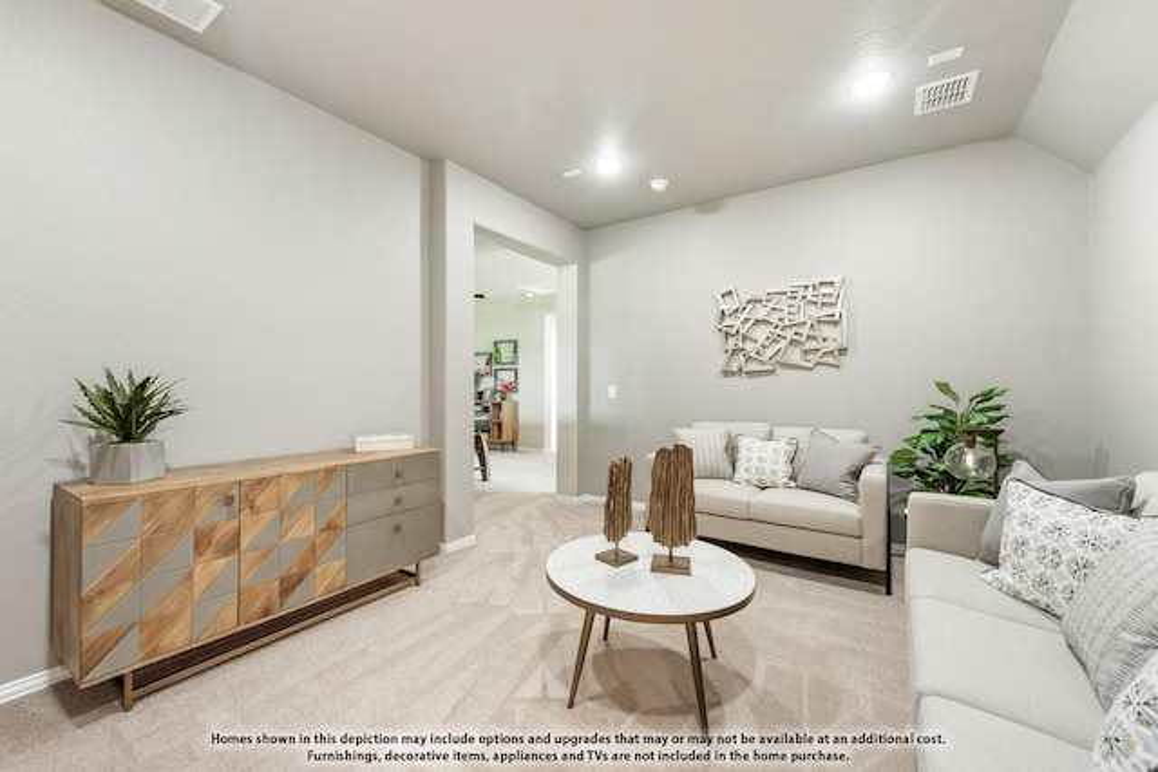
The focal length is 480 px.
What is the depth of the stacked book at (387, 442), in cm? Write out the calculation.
Edge pixels: (353, 444), (415, 441)
True size: about 36.9 cm
Size in the image = sqrt((415 - 353)^2 + (444 - 441)^2) = 62 px
Depth = focal length * true size / size in the image = 480 * 36.9 / 62 = 285.7 cm
